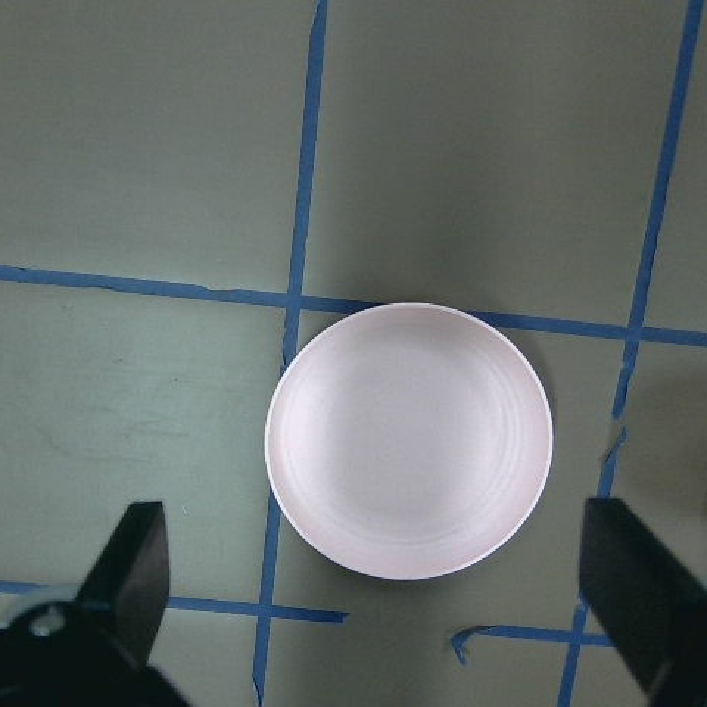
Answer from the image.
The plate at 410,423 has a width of 7.8 inches.
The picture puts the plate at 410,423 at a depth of 19.4 inches.
